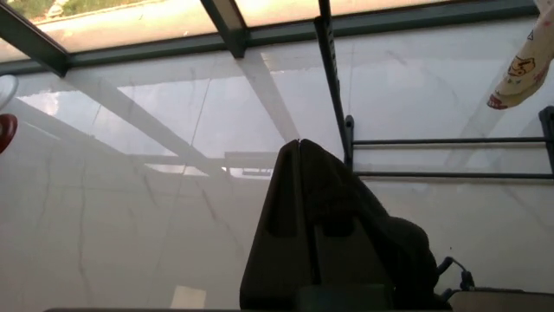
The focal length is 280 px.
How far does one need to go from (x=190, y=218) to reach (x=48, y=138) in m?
1.173

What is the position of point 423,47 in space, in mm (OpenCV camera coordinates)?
(654, -483, 1237)

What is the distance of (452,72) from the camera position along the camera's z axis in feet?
3.844

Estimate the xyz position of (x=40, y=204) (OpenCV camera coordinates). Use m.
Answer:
(-1.332, 0.268, 1.592)

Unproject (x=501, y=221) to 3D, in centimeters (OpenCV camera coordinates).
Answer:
(79.7, 22.7, 98.7)

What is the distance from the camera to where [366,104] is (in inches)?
48.91

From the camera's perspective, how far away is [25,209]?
5.274ft

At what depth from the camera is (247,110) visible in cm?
140.6

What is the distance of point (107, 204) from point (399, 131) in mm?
1454

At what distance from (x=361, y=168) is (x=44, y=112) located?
2036 millimetres

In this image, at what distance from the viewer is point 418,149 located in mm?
1130

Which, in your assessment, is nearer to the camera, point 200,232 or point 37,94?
point 200,232

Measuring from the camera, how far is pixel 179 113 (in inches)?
59.85

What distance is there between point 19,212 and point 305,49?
184.2 cm

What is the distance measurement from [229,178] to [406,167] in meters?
0.770

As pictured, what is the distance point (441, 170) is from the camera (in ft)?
3.552

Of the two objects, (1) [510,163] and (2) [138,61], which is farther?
(2) [138,61]

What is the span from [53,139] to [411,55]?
6.801ft

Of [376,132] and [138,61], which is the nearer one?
[376,132]

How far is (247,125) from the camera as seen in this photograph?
1.385 meters

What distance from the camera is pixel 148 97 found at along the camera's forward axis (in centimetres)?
162.5
